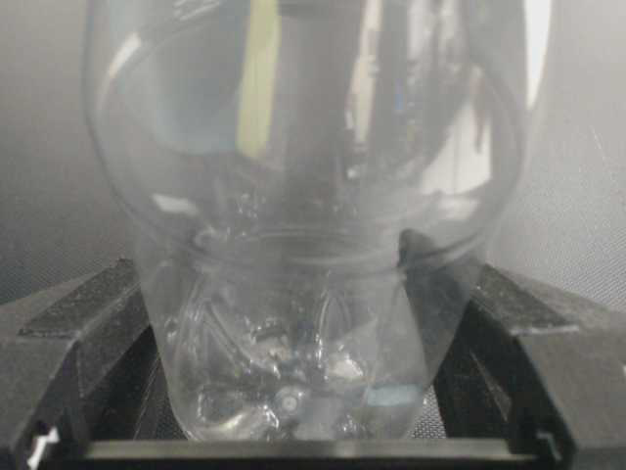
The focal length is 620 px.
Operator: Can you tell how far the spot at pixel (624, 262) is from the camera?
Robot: 4.2 inches
